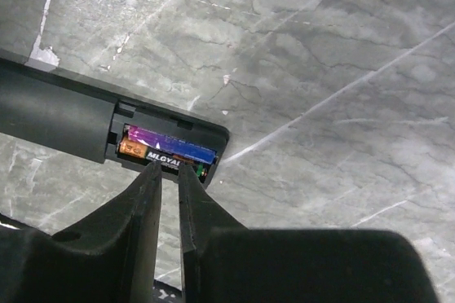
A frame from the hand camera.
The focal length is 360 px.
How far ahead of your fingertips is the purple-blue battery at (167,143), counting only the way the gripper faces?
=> 2.1 cm.
